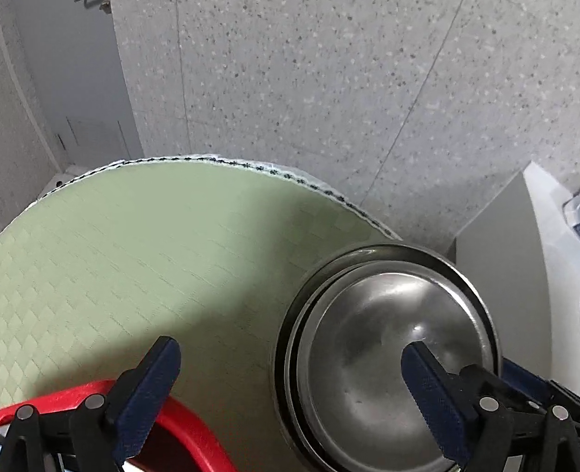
What's the camera's distance to the point at (461,200)? (in centimetres) No need to be exact. 85 cm
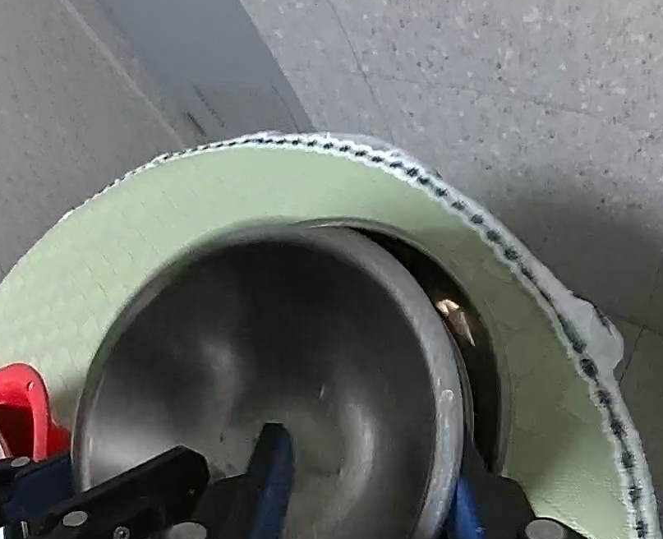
What's the camera's distance to the point at (313,77)? (in centimetres) No need to be exact. 98 cm
